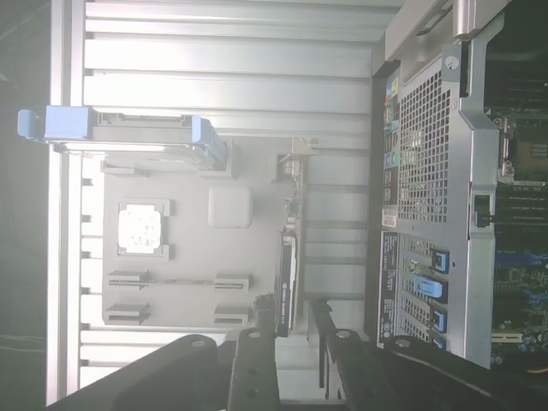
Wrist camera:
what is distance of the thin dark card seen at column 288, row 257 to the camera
29.1cm
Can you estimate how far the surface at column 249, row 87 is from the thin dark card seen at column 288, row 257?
19.6cm
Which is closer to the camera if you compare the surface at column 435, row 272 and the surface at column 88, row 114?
The surface at column 88, row 114
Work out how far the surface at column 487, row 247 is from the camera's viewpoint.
20.4cm
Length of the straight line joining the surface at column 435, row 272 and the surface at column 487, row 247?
4.8cm
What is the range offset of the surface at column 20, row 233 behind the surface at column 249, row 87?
86.5cm
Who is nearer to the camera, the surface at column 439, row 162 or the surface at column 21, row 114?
The surface at column 21, row 114
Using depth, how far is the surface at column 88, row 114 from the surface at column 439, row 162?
23.9cm
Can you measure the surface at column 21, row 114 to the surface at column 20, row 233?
130.2cm
